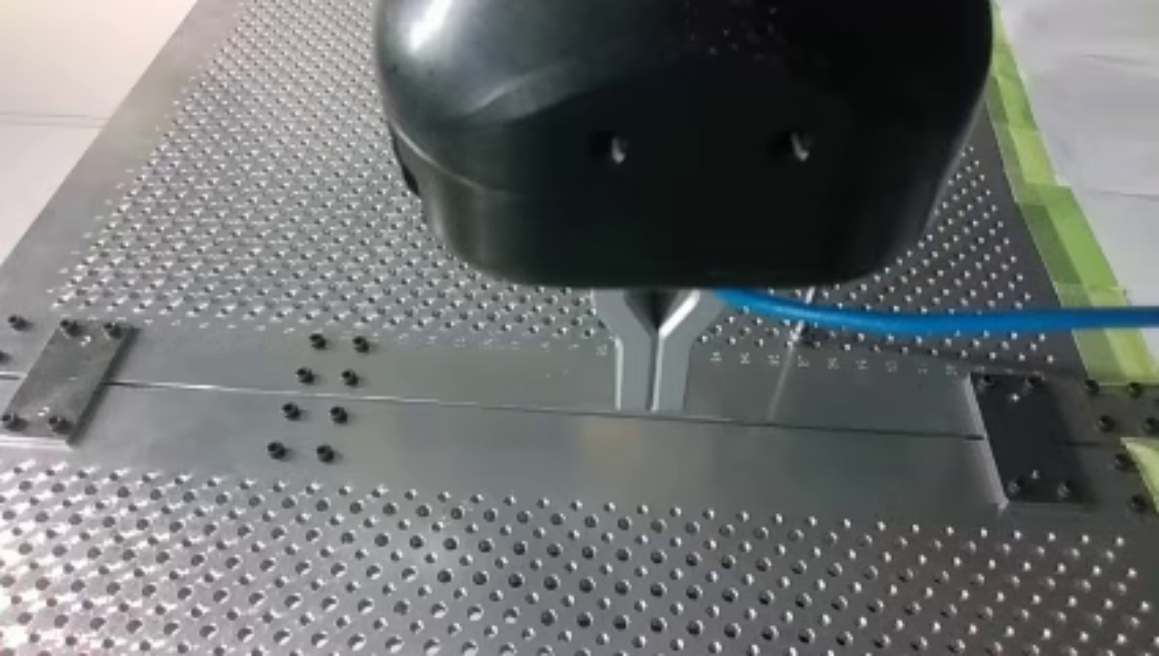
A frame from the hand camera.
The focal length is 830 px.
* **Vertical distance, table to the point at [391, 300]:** 0.0 inches
